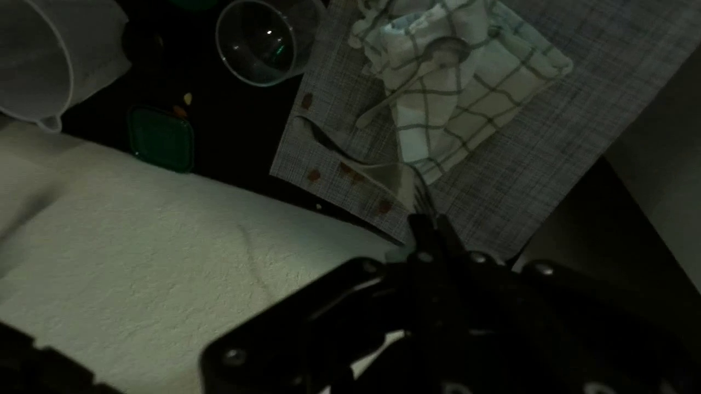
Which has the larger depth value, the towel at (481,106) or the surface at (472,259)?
Looks like the towel at (481,106).

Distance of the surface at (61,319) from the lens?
404 millimeters from the camera.

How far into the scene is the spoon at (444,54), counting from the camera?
It's about 360 millimeters away.

